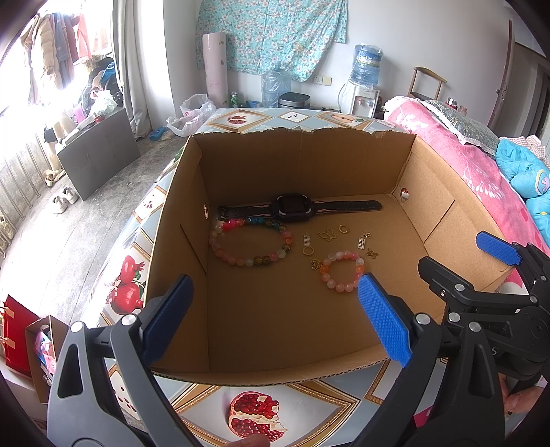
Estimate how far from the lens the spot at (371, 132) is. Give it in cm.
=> ~23.0 cm
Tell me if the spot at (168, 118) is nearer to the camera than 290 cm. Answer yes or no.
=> yes
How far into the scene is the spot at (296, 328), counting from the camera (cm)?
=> ~18.0 cm
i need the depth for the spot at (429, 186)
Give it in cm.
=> ~22.3 cm
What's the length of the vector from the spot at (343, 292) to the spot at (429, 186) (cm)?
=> ~17.9 cm
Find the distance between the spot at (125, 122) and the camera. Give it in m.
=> ~0.989 m
